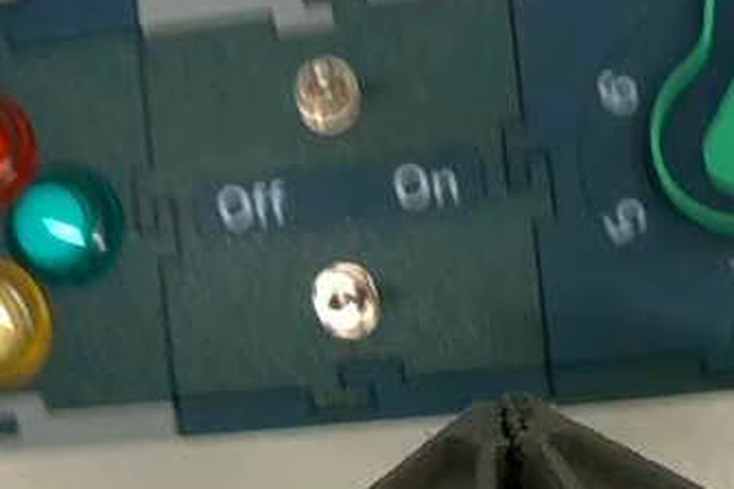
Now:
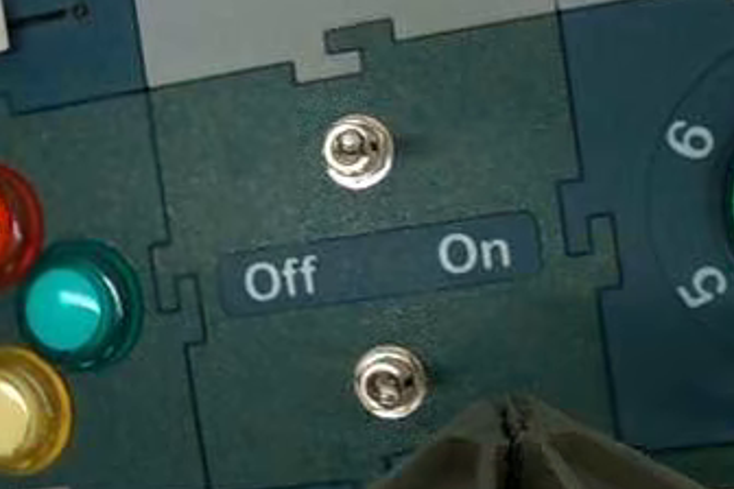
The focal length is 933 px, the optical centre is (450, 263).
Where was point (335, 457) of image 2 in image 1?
[294, 366]
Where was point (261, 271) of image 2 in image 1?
[232, 194]
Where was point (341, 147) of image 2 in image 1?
[312, 86]
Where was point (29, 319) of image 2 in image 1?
[17, 235]
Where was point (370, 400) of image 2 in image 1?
[327, 316]
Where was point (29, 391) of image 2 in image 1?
[11, 303]
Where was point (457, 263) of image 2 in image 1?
[410, 190]
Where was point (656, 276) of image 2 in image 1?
[584, 205]
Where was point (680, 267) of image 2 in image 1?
[605, 198]
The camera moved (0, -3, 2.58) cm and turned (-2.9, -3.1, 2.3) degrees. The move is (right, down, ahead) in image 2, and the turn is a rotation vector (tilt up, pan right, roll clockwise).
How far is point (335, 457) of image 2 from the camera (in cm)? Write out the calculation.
Same point in image 1: (294, 366)
Lens distortion: small
With the camera's turn undone = (294, 366) rotated by (2.9, 3.1, -2.3) degrees = (349, 323)
Shift in y = 323 - 457 = -134 px
Pixels from centre = 323 - 263 = 60 px
Depth = (focal length * move down - pixels from centre * move ahead) / shift = (933 * (-3) - 60 * 2.58) / (-134) = (-2799 - 154.8) / (-134) = -2953.8 / (-134) = 22.0 cm
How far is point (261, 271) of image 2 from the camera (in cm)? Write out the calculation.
Same point in image 1: (232, 194)
Lens distortion: small
With the camera's turn undone = (232, 194) rotated by (2.9, 3.1, -2.3) degrees = (280, 155)
Shift in y = 155 - 271 = -116 px
Pixels from centre = 155 - 263 = -108 px
Depth = (focal length * move down - pixels from centre * move ahead) / shift = (933 * (-3) - (-108) * 2.58) / (-116) = (-2799 - (-278.64)) / (-116) = -2520.36 / (-116) = 21.7 cm
